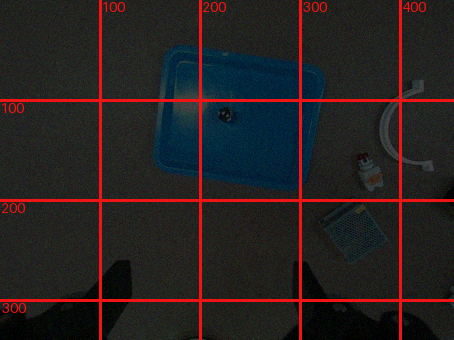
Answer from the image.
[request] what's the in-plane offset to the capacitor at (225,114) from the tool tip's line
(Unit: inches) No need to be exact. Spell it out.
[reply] Right: zero inches, up: six inches
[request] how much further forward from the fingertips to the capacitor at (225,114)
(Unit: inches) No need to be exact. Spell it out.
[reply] Sixteen inches
